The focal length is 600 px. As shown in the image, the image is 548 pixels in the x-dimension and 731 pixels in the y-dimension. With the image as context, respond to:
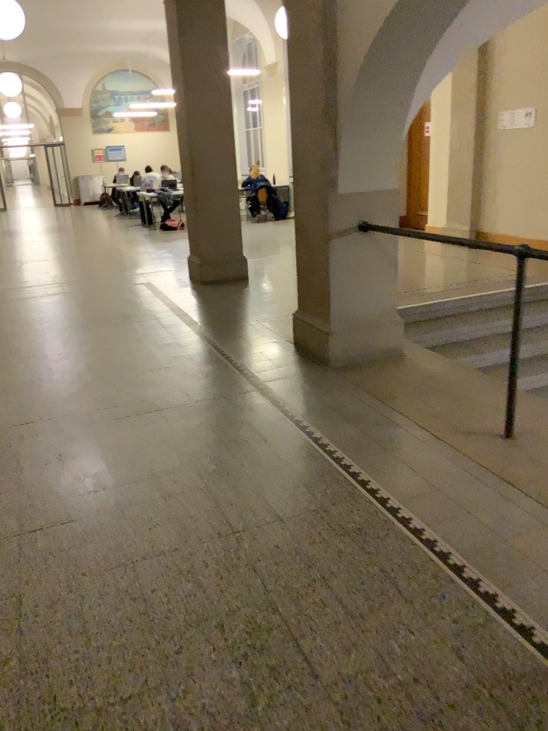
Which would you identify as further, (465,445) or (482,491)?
(465,445)

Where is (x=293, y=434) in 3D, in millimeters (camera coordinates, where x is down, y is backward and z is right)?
(409, -3229, 113)

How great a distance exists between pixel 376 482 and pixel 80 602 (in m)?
1.32

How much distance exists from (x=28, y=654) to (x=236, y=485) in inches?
44.2

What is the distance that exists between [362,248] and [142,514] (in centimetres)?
234

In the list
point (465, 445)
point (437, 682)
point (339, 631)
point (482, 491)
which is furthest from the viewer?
point (465, 445)

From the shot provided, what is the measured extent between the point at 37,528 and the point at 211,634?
103cm

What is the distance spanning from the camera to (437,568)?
214cm

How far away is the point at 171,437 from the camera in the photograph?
3291 mm

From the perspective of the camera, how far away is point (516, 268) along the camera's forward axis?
115 inches

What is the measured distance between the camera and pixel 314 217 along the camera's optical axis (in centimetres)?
400

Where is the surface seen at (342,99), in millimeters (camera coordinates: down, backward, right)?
(-1558, -3658, 422)

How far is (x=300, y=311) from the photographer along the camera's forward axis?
4410mm

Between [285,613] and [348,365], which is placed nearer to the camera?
[285,613]

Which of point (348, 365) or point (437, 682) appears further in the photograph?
point (348, 365)

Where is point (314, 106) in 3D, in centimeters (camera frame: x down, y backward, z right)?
(-158, -380, 26)

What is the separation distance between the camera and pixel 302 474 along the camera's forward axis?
2828mm

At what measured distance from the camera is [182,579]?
2162 mm

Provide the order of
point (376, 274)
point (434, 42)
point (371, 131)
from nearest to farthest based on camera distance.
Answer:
1. point (434, 42)
2. point (371, 131)
3. point (376, 274)

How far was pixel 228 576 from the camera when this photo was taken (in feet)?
7.07

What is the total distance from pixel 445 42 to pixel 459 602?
120 inches

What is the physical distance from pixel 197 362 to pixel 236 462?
1.59 metres

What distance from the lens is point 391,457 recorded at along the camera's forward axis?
2.92 metres
